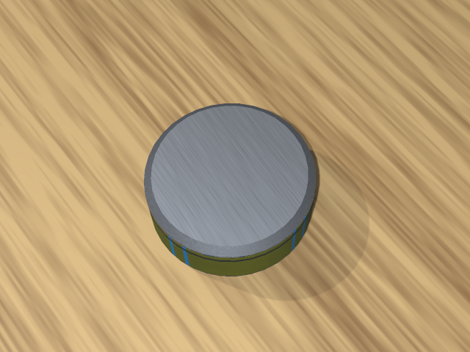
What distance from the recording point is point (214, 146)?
0.401 m

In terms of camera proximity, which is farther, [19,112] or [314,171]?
[19,112]

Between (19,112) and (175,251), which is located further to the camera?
(19,112)

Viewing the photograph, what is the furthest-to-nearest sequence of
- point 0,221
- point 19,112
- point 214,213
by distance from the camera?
1. point 19,112
2. point 0,221
3. point 214,213

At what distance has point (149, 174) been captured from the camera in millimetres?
396

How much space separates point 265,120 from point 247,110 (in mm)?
11

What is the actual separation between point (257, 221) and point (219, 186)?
26 mm

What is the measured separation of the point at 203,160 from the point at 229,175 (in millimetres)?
16

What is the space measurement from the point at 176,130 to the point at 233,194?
0.150 ft

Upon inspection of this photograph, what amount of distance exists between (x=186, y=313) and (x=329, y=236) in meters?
0.083

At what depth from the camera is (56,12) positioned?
1.590ft

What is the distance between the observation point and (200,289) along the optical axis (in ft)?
1.328

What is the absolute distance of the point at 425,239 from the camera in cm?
41.4

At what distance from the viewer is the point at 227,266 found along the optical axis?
39.0 cm

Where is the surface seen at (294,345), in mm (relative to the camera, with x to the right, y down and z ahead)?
(29, 82, 391)

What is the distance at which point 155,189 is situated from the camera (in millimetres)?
391

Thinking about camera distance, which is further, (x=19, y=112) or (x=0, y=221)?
(x=19, y=112)

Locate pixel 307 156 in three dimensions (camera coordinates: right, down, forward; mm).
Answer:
(36, -10, 398)

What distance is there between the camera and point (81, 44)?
474 mm

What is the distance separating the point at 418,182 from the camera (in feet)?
1.405

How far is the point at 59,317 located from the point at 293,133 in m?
0.148

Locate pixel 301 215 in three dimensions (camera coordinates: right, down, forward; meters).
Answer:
(0.032, 0.019, 0.386)

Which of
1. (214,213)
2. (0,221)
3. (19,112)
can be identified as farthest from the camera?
(19,112)
